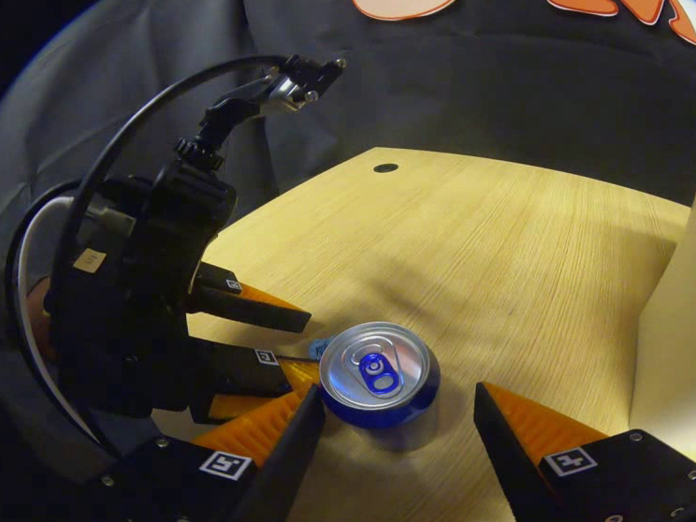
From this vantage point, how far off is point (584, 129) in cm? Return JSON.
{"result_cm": 39.1}
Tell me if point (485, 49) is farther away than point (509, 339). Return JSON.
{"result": true}
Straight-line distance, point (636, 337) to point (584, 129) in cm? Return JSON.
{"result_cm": 47.1}
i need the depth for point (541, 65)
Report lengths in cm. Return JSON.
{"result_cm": 34.6}
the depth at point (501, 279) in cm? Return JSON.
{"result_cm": 28.8}
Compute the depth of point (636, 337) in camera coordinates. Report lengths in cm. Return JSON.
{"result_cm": 17.7}
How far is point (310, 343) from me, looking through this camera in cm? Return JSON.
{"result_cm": 27.6}
